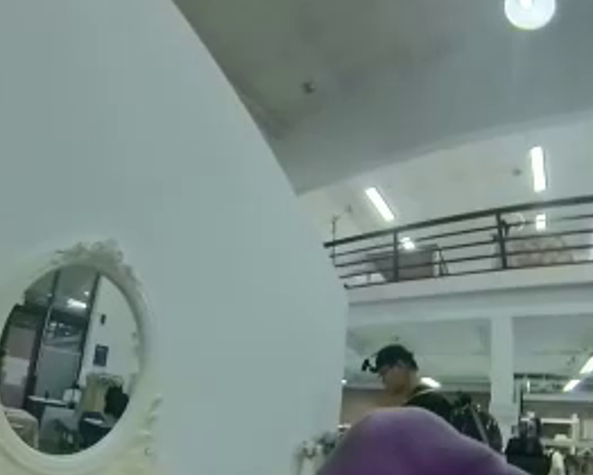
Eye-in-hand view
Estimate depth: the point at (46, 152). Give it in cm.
89.6
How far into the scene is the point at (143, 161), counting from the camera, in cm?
121.5
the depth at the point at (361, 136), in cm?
502.8
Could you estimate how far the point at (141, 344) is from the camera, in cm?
101.5
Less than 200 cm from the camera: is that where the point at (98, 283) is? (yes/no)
yes
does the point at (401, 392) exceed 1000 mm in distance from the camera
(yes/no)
yes
